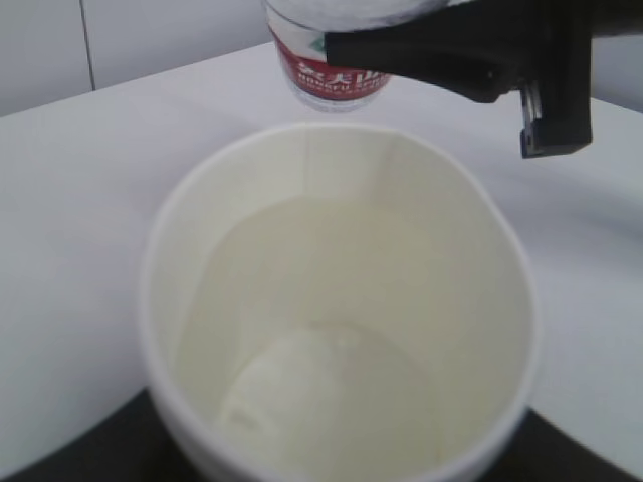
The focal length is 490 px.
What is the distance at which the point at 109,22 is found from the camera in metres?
0.381

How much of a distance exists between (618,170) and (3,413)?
0.436 m

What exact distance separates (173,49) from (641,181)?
40.8 cm

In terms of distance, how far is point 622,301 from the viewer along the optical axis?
0.266m

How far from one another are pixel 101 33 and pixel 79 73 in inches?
1.38

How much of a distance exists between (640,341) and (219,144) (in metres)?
0.273

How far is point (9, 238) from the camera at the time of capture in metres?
0.239

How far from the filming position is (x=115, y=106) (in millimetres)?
368

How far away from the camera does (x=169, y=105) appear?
1.260 ft

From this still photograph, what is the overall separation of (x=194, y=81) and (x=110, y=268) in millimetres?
245

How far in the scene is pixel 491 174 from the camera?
0.369 meters

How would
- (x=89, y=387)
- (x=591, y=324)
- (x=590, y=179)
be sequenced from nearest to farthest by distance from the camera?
(x=89, y=387) → (x=591, y=324) → (x=590, y=179)

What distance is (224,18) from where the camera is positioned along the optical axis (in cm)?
48.5

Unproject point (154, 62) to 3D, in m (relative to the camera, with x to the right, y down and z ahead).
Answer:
(-0.146, -0.141, 0.434)

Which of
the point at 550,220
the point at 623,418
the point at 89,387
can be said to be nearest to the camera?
the point at 89,387

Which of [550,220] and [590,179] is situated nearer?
[550,220]

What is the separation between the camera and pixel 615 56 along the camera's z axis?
548mm

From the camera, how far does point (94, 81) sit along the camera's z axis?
1.288 feet

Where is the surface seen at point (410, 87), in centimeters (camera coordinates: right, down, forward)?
(9.0, -13.9, 50.2)

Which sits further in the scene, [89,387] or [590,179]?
[590,179]

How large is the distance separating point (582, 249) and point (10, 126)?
1.214ft

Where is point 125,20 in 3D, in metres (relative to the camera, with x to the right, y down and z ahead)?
(-0.155, -0.161, 0.392)

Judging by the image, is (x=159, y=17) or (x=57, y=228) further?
(x=159, y=17)
